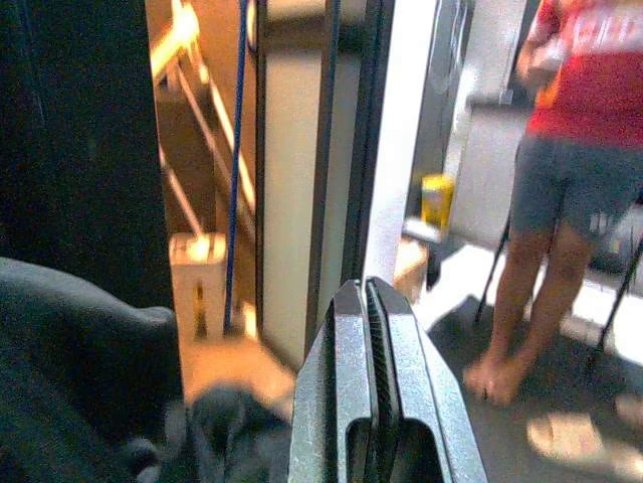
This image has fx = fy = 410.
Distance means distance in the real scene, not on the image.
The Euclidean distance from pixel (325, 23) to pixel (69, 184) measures 68 cm.
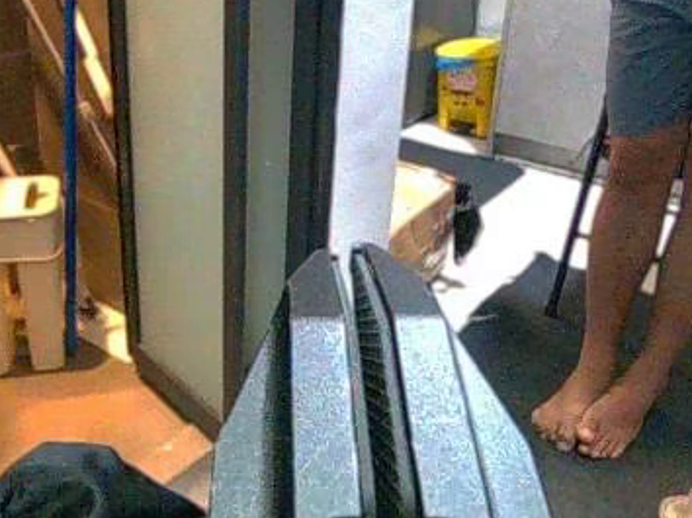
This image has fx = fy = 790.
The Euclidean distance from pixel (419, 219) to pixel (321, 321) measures 136 cm.
